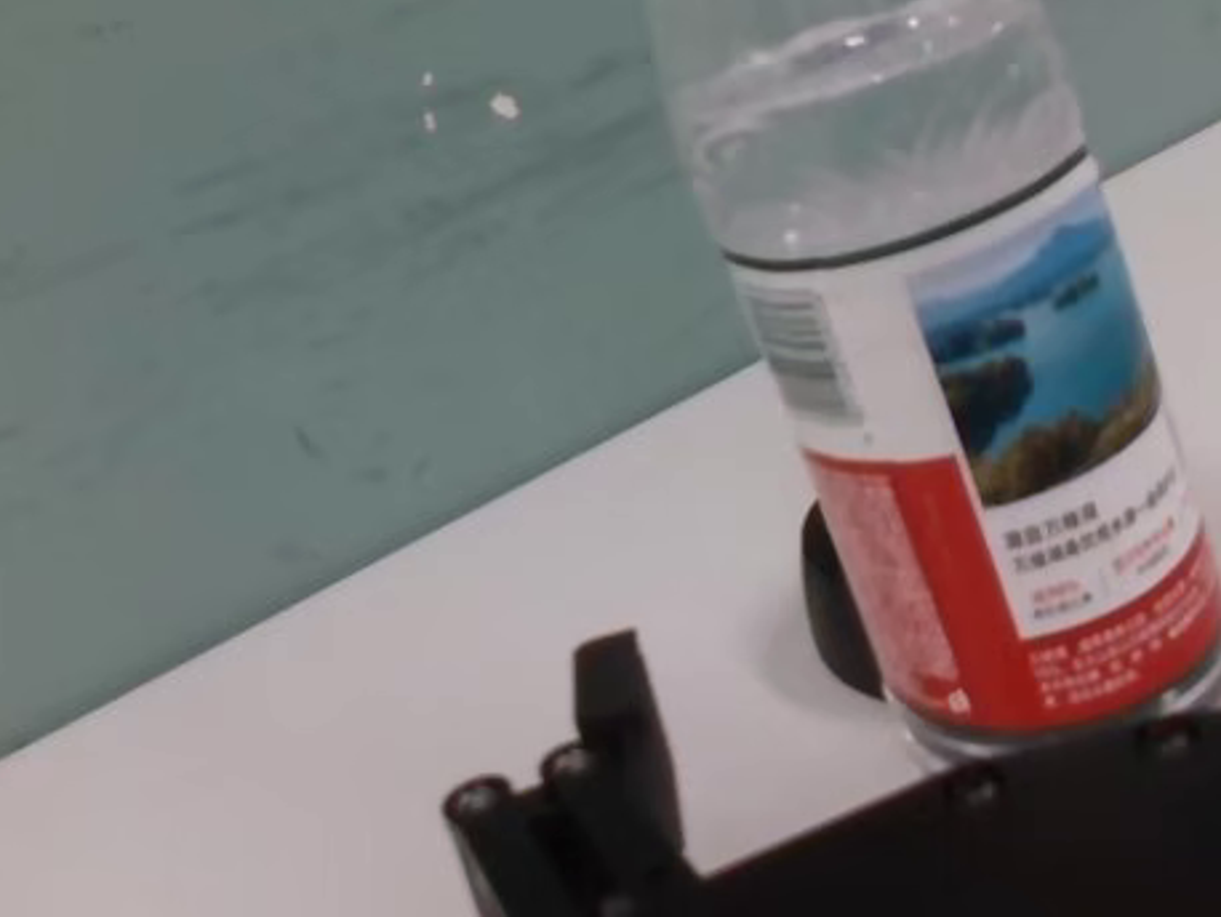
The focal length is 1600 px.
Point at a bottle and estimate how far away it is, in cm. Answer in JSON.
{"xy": [870, 102], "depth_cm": 23.8}
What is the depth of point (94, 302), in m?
0.492
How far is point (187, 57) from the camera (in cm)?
49.3
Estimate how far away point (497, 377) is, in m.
0.548
